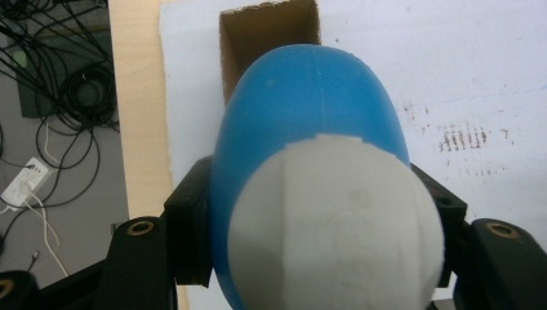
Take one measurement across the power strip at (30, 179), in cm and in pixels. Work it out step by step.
Actual size ≈ 22.3 cm
Opposite edges: (9, 204), (43, 164)
Apparent size = √((43 - 9)² + (204 - 164)²) = 52 px
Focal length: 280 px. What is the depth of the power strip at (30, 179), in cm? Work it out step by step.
Depth = focal length · actual size / apparent size = 280 · 22.3 / 52 = 120.1 cm
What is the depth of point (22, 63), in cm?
113.5
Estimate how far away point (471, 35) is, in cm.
43.0
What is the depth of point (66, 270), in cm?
114.9
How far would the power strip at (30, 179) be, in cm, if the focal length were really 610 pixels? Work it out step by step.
Depth = focal length · actual size / apparent size = 610 · 22.3 / 52 = 261.6 cm
